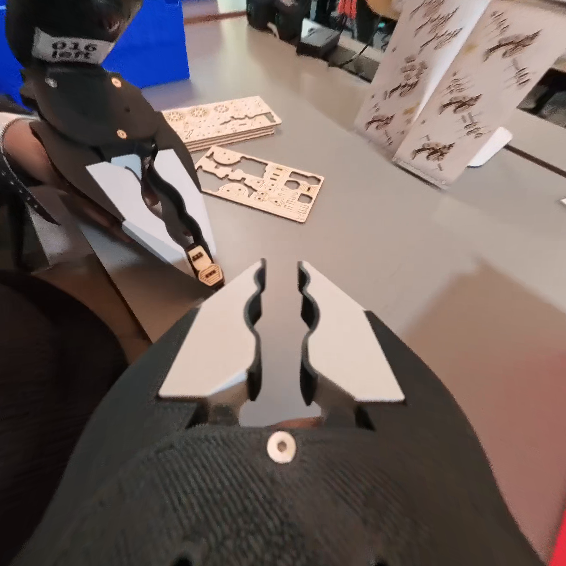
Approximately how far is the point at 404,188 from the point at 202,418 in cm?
35.8

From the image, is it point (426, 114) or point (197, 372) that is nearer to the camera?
point (197, 372)

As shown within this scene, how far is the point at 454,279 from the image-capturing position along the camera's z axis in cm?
25.0

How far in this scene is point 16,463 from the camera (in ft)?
0.425

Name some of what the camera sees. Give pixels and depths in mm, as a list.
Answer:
- partly punched wooden sheet (260, 183): 303 mm
- folded instruction booklet (444, 98): 291 mm
- blue box (153, 49): 380 mm

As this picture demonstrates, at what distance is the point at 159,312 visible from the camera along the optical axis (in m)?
0.210

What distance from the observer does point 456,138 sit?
29.5 cm

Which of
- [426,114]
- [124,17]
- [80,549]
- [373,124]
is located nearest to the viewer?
[80,549]

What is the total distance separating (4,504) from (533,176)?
63.3 centimetres

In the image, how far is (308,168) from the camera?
0.330 meters

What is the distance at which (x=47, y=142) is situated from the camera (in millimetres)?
147

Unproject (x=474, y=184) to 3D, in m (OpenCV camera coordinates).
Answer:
(0.272, -0.139, 0.336)

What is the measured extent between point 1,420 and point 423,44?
0.511 meters

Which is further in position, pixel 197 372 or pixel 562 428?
pixel 562 428

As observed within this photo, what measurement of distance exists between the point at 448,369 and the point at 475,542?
0.198 metres

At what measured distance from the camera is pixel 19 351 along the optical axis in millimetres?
156

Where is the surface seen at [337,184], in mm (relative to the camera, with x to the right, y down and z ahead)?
(72, -132, 317)

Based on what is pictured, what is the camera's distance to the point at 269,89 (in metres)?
0.443
